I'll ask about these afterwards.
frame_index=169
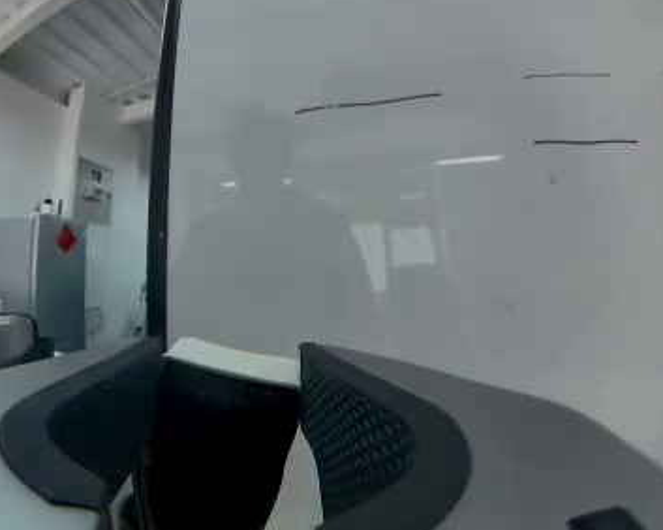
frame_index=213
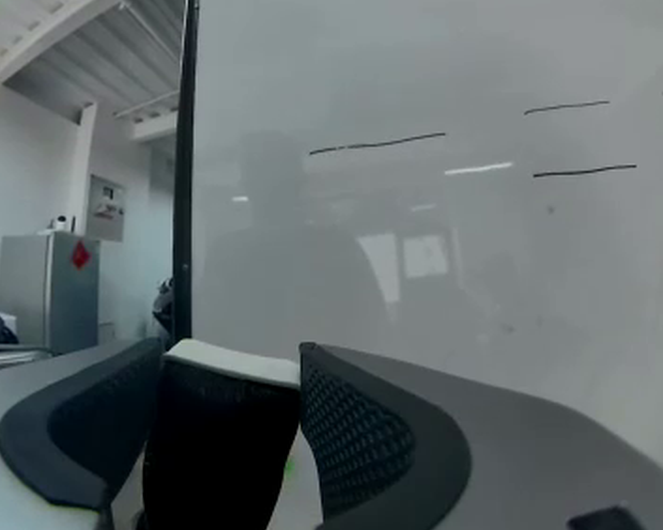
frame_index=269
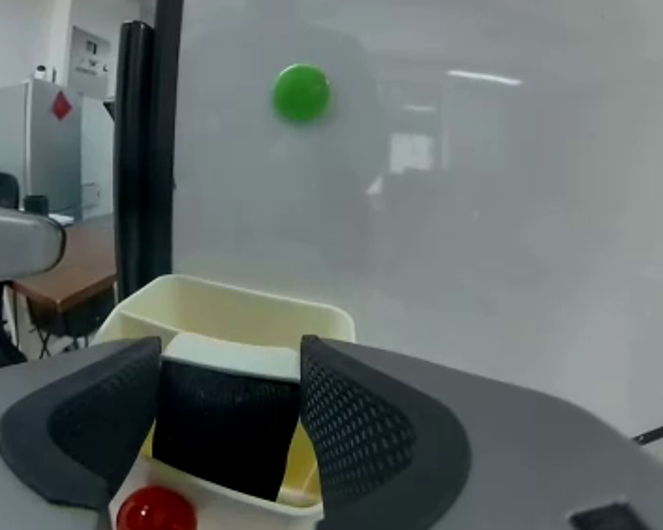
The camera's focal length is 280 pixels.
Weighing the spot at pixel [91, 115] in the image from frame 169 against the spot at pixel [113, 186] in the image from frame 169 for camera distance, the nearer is the spot at pixel [91, 115] in the image from frame 169.
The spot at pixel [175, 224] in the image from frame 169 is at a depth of 232 millimetres.
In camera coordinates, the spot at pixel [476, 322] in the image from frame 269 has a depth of 192 millimetres.
